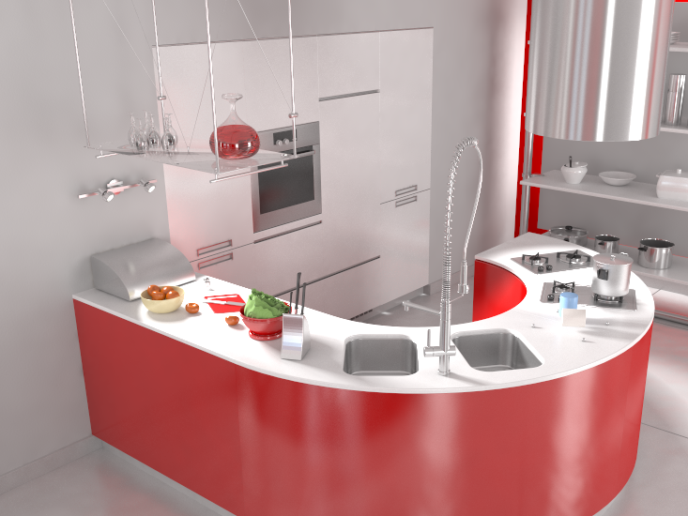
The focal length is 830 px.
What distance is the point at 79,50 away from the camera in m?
3.98

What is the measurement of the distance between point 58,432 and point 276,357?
5.00 feet

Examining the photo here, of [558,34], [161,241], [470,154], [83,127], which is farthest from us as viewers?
[470,154]

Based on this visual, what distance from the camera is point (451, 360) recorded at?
11.1 feet

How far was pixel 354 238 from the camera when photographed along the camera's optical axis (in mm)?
5760

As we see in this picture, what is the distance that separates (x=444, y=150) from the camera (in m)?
6.37

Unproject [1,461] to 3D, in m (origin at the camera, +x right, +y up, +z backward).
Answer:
(-1.65, -0.98, -4.08)

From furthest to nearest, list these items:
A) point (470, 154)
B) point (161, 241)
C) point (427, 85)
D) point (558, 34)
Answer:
1. point (470, 154)
2. point (427, 85)
3. point (161, 241)
4. point (558, 34)

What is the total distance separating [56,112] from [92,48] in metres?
0.35

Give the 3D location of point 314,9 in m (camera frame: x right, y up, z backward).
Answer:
(-0.17, 1.48, -5.07)

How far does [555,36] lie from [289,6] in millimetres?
1210

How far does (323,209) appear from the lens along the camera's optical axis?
5.47 meters

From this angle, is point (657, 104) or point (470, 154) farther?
point (470, 154)

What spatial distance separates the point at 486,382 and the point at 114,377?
192 cm

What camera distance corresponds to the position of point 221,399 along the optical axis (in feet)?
11.7

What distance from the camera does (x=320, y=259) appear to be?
5537 mm

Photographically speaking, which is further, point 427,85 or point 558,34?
point 427,85

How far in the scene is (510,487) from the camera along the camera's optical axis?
3.33 m

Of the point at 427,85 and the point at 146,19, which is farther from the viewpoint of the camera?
the point at 427,85

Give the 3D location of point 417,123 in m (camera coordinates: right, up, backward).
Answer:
(0.53, 0.97, -6.04)

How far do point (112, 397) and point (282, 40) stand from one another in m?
2.23

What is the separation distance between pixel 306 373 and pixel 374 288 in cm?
280

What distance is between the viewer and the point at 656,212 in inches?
244
